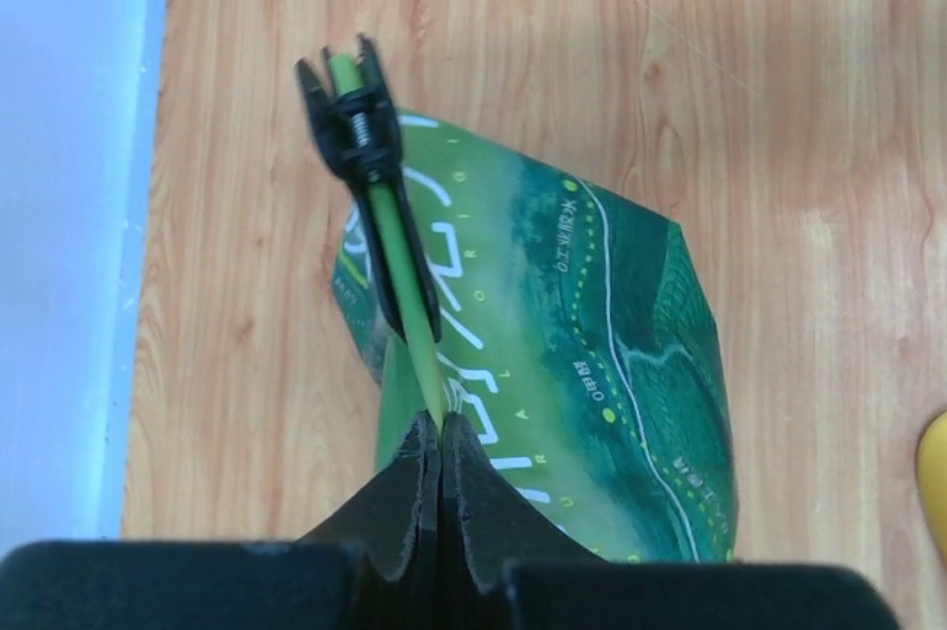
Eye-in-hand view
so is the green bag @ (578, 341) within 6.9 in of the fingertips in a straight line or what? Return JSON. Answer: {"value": true}
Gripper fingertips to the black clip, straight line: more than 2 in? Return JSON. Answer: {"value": true}
